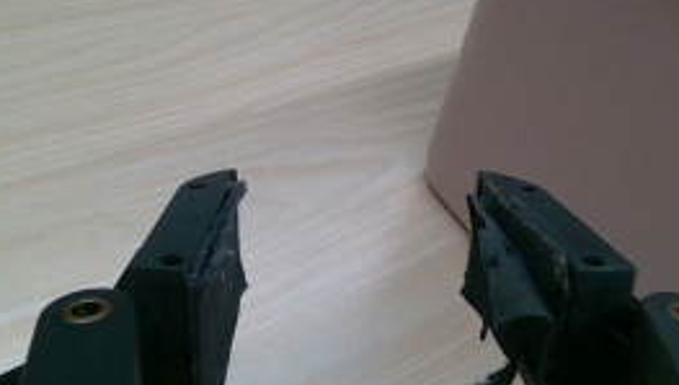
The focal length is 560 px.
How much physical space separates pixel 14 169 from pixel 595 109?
0.22 m

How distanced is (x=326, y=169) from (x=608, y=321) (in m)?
0.18

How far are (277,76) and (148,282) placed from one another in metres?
0.23

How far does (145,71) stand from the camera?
278mm

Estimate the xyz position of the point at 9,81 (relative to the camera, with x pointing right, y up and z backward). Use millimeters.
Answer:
(-159, 53, -259)

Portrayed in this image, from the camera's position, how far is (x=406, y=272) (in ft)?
0.72

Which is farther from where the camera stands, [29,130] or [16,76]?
[16,76]

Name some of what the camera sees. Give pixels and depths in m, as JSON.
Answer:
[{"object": "box side wall", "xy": [669, 125], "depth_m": 0.142}]

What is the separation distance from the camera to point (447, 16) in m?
0.36

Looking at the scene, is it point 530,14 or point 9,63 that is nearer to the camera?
point 530,14

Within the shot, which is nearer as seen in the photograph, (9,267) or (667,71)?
(667,71)

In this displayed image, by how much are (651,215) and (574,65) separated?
0.04 m

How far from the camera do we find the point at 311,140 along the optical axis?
0.26m

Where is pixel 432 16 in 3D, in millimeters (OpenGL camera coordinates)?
(58, 110, -354)

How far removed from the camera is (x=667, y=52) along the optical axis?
13.6cm

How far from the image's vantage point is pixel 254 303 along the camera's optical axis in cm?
20.0

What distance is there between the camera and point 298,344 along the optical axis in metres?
0.19

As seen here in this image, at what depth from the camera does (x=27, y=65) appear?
0.882 ft
